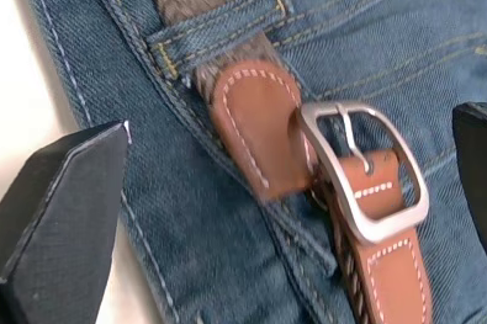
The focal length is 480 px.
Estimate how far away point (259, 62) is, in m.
0.143
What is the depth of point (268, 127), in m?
0.136
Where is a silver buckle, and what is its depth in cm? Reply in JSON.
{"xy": [370, 230], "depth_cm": 12.7}
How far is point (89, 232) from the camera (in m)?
0.079
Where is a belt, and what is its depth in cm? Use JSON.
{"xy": [269, 132], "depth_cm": 13.6}
